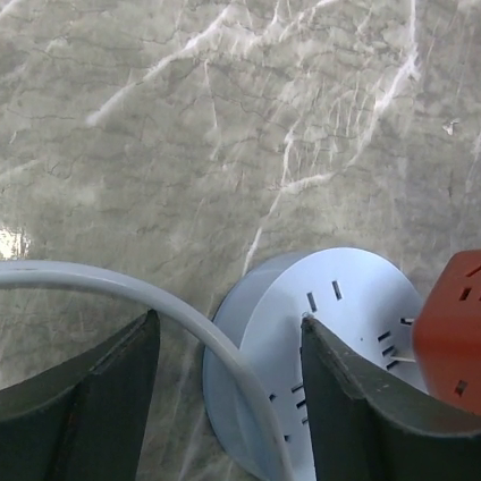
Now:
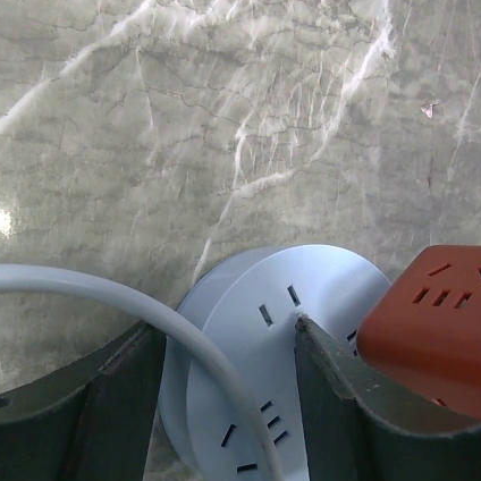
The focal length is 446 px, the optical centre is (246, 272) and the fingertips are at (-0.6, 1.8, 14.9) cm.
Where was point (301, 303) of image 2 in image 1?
[342, 297]
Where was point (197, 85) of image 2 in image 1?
[254, 95]
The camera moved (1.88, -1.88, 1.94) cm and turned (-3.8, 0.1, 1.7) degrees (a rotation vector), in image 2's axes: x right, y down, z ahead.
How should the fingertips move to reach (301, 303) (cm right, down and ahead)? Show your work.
Match in image 1: (342, 297)
Lens distortion: small
Corrected for the turn = (342, 297) rotated by (3.8, -0.1, -1.7) degrees = (341, 265)
Parallax in x = 341 − 301 = 40 px
Pixels from centre = 341 − 246 = 95 px
Depth = (focal length × move right − pixels from centre × move ahead) ÷ parallax = (446 × 1.88 − 95 × 1.94) ÷ 40 = (838.48 − 184.3) ÷ 40 = 654.18 ÷ 40 = 16.4 cm
Right of the camera = (x − centre x) × depth ÷ focal length = (301 − 246) × 16.4 ÷ 446 = 2.0 cm
Down from the camera = (y − centre y) × depth ÷ focal length = (303 − 272) × 16.4 ÷ 446 = 1.1 cm
Offset = (right, down, depth) − fingertips = (2.0, 1.1, 16.4) − (-0.6, 1.8, 14.9) = (2.6, -0.7, 1.5) cm
Between the fingers? maybe
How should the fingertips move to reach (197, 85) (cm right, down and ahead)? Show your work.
Match in image 1: (254, 95)
Lens distortion: small
Corrected for the turn = (254, 95) rotated by (3.8, -0.1, -1.7) degrees = (248, 60)
Parallax in x = 248 − 197 = 51 px
Pixels from centre = 248 − 246 = 2 px
Depth = (focal length × move right − pixels from centre × move ahead) ÷ parallax = (446 × 1.88 − 2 × 1.94) ÷ 51 = (838.48 − 3.88) ÷ 51 = 834.6 ÷ 51 = 16.4 cm
Right of the camera = (x − centre x) × depth ÷ focal length = (197 − 246) × 16.4 ÷ 446 = -1.8 cm
Down from the camera = (y − centre y) × depth ÷ focal length = (85 − 272) × 16.4 ÷ 446 = -6.9 cm
Offset = (right, down, depth) − fingertips = (-1.8, -6.9, 16.4) − (-0.6, 1.8, 14.9) = (-1.2, -8.7, 1.5) cm
Between the fingers? no
